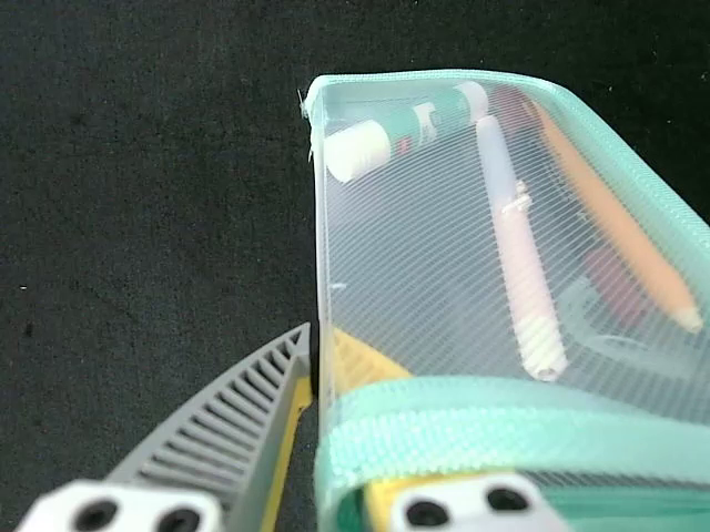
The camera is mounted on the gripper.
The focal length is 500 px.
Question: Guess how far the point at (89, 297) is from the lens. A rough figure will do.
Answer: Looks like 28 cm.

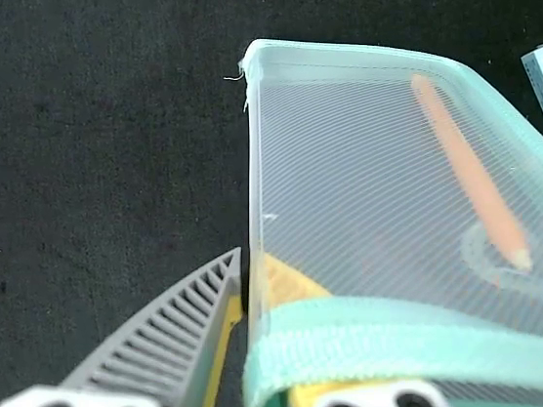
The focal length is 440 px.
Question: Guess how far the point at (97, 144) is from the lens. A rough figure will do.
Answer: Looks like 28 cm.

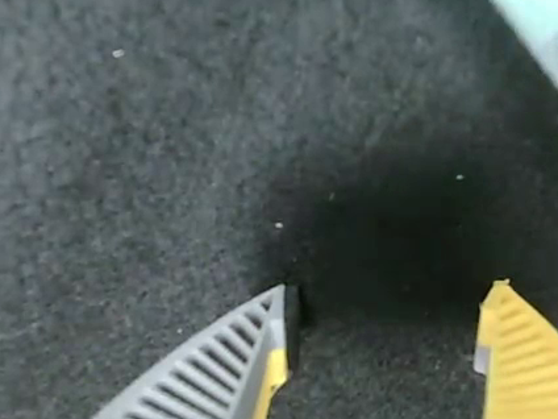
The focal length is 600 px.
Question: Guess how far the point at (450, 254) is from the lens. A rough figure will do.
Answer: Looks like 11 cm.

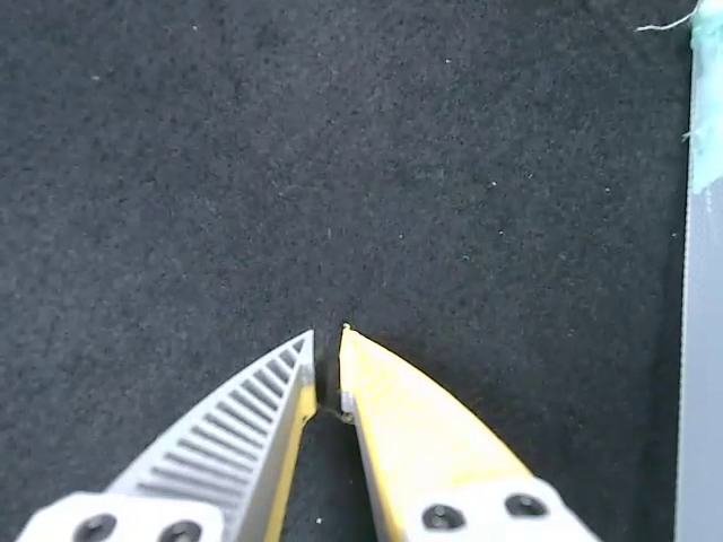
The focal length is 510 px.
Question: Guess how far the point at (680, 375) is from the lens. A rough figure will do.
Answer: Looks like 14 cm.

